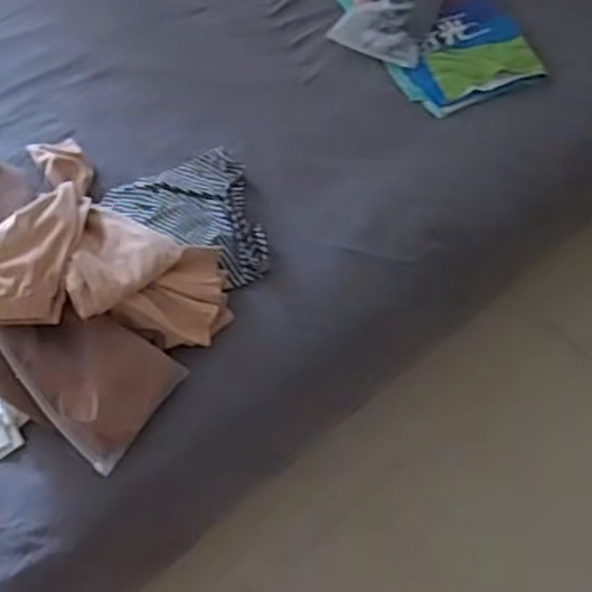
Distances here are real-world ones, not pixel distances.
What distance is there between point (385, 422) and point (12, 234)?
3.532 ft

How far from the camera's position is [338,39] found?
1.451 m

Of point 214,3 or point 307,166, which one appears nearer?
point 307,166

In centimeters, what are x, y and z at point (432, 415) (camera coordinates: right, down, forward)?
(30.6, 26.4, 185.4)

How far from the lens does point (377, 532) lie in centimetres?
187.7

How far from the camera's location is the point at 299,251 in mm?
1231

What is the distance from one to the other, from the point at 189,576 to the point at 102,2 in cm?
104.1

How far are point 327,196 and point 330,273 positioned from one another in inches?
5.73

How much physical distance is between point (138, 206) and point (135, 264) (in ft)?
0.518

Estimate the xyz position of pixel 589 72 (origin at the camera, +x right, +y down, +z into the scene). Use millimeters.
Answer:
(690, -528, 1866)

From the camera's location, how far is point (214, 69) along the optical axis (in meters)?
1.422

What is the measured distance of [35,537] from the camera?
1.020 meters

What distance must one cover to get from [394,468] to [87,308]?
1031 mm

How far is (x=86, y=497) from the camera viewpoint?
1041 mm

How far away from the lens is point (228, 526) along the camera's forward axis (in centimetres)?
144.2

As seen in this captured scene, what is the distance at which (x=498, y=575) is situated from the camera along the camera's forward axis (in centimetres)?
179.6

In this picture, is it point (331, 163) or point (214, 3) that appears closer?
point (331, 163)

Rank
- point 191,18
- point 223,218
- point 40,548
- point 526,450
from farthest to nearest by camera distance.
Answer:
point 526,450 > point 191,18 > point 223,218 > point 40,548

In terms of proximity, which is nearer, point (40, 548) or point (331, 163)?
point (40, 548)

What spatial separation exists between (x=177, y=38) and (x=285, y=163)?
0.348m

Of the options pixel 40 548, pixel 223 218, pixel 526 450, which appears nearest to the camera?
pixel 40 548

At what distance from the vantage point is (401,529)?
6.085 feet

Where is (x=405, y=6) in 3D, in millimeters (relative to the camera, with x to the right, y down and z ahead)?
(203, -535, 1445)
